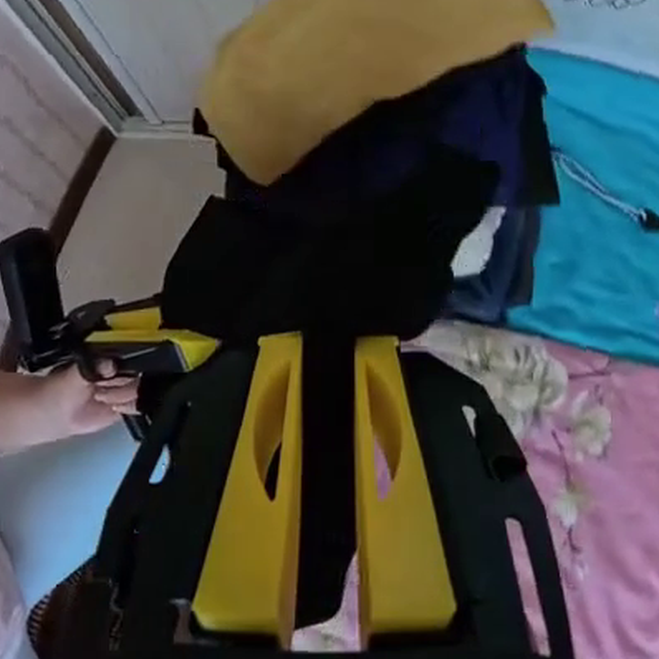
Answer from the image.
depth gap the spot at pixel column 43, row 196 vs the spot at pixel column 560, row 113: 81.4 centimeters
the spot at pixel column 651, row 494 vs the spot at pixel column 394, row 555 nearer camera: the spot at pixel column 394, row 555
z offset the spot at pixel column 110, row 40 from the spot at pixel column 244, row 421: 110.0 centimeters
